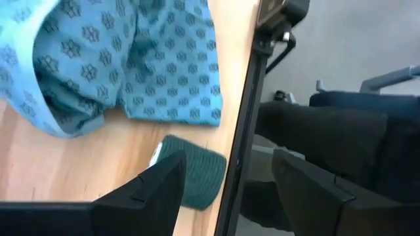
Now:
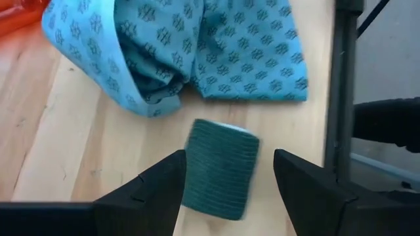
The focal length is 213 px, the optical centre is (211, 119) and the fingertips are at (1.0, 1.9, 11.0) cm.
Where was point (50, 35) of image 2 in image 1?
out of view
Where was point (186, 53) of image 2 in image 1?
[112, 84]
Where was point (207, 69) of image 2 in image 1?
[135, 88]
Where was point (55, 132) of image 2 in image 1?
out of view
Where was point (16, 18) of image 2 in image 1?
out of view
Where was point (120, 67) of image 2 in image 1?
[37, 101]
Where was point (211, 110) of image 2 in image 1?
[136, 128]
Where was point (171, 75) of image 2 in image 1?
[95, 106]
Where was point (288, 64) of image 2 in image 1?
[208, 95]
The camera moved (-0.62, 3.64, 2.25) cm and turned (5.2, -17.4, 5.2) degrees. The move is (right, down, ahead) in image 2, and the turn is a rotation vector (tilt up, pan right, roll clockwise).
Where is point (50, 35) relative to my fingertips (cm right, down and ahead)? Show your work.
Same point in image 1: out of view, so can't triangulate
Depth ~ 12.9 cm
Right of the camera ~ -9.9 cm
Down from the camera ~ -5.2 cm
From the fingertips = (right, down, depth) - fingertips = (-9.9, -5.2, 12.9) - (1.0, 1.9, 11.0) = (-10.9, -7.1, 1.9) cm
Between the fingers? no
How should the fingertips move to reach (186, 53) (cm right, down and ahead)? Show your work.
Same point in image 1: (112, 84)
Lens distortion: small
Corrected for the turn = (112, 84) rotated by (-5.2, 17.4, -5.2) degrees = (182, 111)
Shift in y = 111 - 53 = 58 px
Pixels from centre = 111 - 119 = -8 px
Depth = (focal length * move down - pixels from centre * move ahead) / shift = (213 * 3.64 - (-8) * 2.25) / 58 = (775.32 - (-18)) / 58 = 793.32 / 58 = 13.7 cm
Right of the camera = (x - centre x) * depth / focal length = (186 - 211) * 13.7 / 213 = -1.6 cm
Down from the camera = (y - centre y) * depth / focal length = (53 - 119) * 13.7 / 213 = -4.2 cm
From the fingertips = (right, down, depth) - fingertips = (-1.6, -4.2, 13.7) - (1.0, 1.9, 11.0) = (-2.6, -6.1, 2.7) cm
Between the fingers? no
